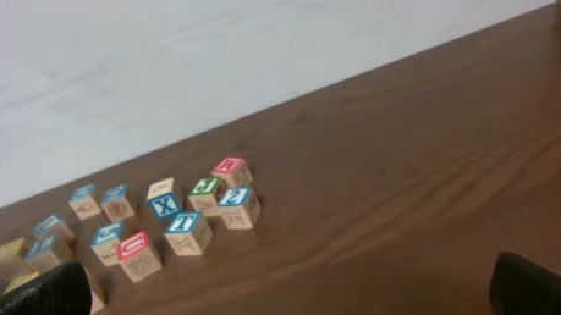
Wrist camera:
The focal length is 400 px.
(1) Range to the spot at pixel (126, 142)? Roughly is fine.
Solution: Approximately 609 millimetres.
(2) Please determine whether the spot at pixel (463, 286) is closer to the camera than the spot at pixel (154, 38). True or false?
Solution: True.
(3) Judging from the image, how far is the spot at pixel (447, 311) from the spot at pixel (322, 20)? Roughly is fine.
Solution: Approximately 441 millimetres.
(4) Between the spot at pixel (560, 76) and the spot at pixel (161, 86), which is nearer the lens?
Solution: The spot at pixel (560, 76).
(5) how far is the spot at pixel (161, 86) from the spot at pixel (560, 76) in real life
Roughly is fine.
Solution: Approximately 506 millimetres.
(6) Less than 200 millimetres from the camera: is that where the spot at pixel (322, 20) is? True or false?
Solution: False.
